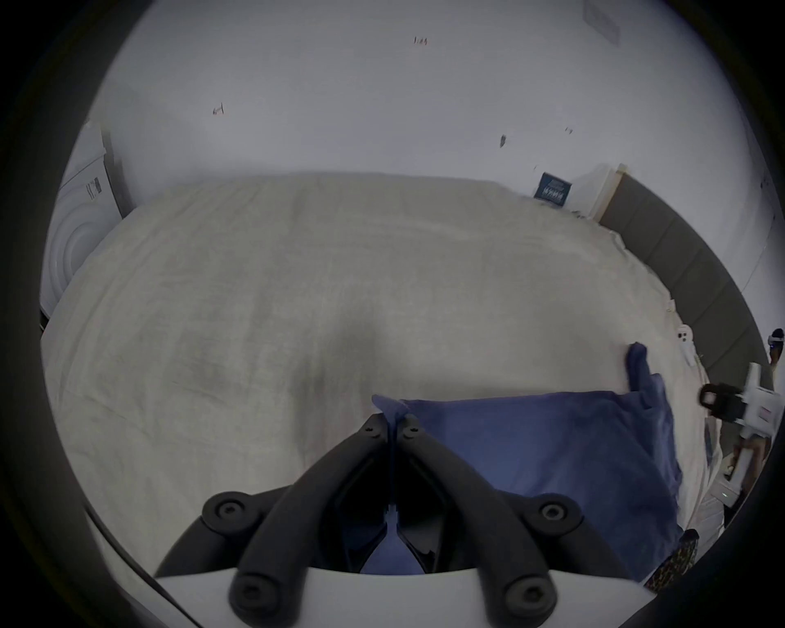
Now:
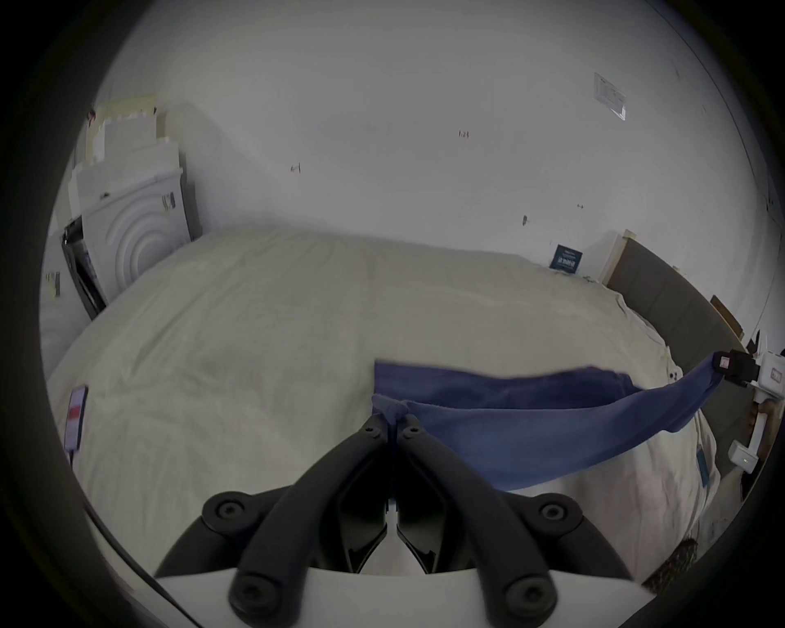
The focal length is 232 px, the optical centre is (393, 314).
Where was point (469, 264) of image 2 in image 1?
[435, 190]
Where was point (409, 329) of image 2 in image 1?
[337, 283]
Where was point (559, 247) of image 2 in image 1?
[545, 175]
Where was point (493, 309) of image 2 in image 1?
[468, 244]
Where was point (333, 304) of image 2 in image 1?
[235, 261]
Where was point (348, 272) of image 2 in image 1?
[267, 215]
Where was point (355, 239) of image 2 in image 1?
[289, 176]
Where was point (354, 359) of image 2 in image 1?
[246, 344]
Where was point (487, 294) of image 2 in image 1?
[458, 224]
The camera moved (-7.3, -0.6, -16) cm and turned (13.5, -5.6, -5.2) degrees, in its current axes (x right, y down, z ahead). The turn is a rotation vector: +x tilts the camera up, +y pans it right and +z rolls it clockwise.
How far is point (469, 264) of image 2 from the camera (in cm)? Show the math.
Same point in image 1: (435, 190)
Lens distortion: too large to triangulate
Depth ≈ 76.6 cm
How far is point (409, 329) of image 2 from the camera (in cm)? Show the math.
Same point in image 1: (337, 283)
Lens distortion: small
With the camera's turn undone = (337, 283) rotated by (-13.5, 5.6, 5.2) degrees = (361, 334)
Shift in x = 361 − 409 = -48 px
Pixels from centre = 361 − 393 = -32 px
Depth = (focal length × move right − pixels from centre × move ahead) ÷ shift = (232 × (-7.3) − (-32) × (-16)) ÷ (-48) = (-1693.6 − 512) ÷ (-48) = -2205.6 ÷ (-48) = 45.9 cm
